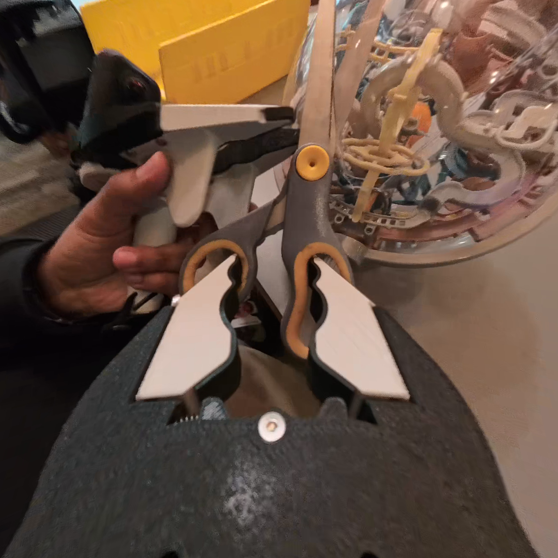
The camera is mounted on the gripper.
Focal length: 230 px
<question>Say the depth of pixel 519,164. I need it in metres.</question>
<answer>Close to 0.120 metres.</answer>
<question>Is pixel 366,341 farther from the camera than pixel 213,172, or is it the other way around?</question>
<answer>Pixel 213,172, I'd say.</answer>
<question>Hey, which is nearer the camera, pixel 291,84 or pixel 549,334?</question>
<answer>Pixel 291,84 is nearer the lens.</answer>
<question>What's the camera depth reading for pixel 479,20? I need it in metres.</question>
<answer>It's 0.111 metres away.</answer>
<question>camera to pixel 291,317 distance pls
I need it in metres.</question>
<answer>The depth is 0.125 metres.</answer>
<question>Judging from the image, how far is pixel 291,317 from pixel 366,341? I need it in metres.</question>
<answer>I get 0.052 metres.</answer>
